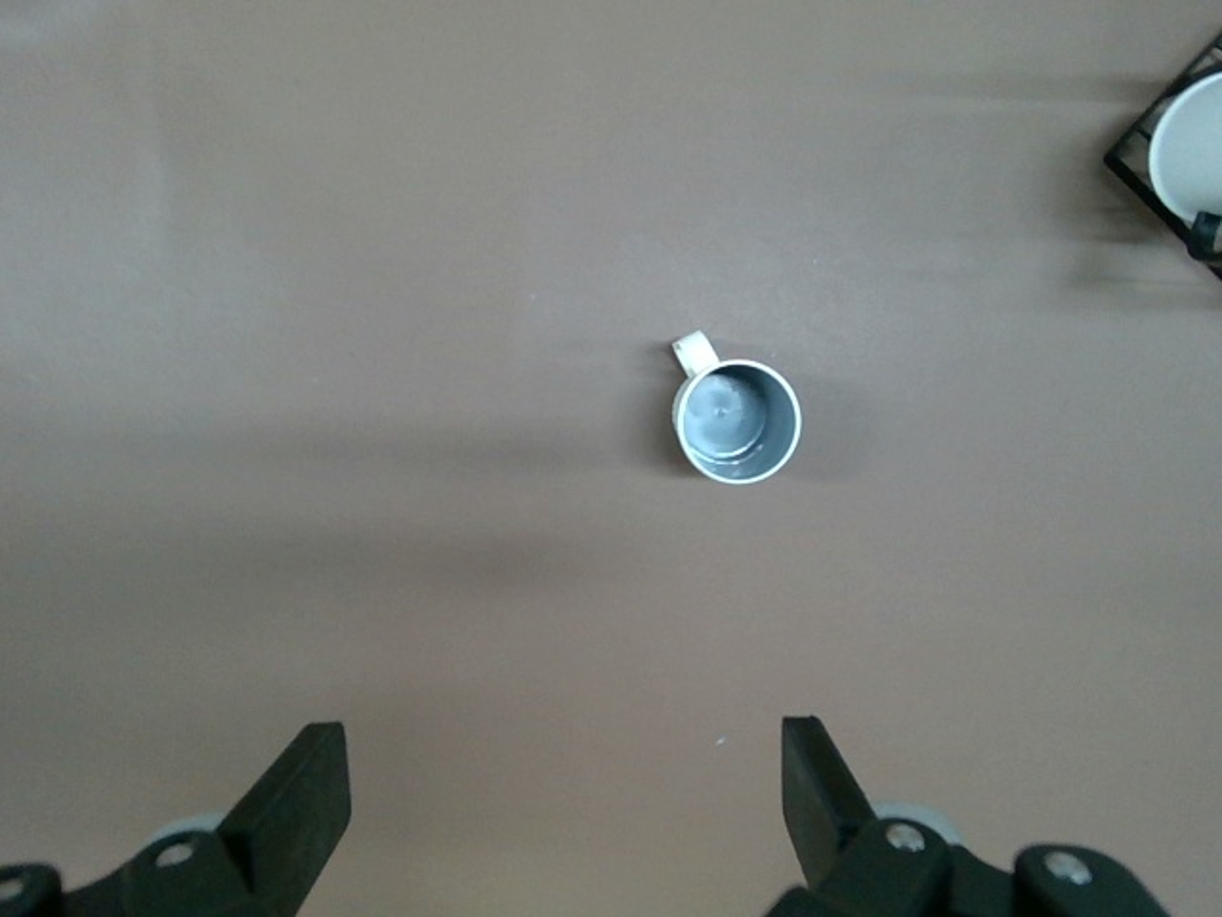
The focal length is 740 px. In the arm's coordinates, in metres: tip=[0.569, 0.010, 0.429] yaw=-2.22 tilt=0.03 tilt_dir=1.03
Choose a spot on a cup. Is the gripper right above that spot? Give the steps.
Cup: pixel (736, 409)
Spot straight below the gripper: (614, 471)
Offset right in the picture ≈ 0.095 m
Offset up in the picture ≈ 0.048 m
Picture right, in the arm's axes = (cos(yaw), sin(yaw)) = (cos(-2.22), sin(-2.22)) = (-0.605, -0.797)
Picture up, in the arm's axes = (-sin(yaw), cos(yaw)) = (0.797, -0.605)
Move = offset right × picture right + offset up × picture up = 0.095 × (-0.605, -0.797) + 0.048 × (0.797, -0.605) = (-0.019, -0.105) m
New position = tip + move = (0.569, 0.010) + (-0.019, -0.105) = (0.550, -0.095) m
Distance to move = √((-0.019)² + (-0.105)²) = 0.107 m
Lined up (within 0.02 m)? 0.107 ≥ 0.02, so no
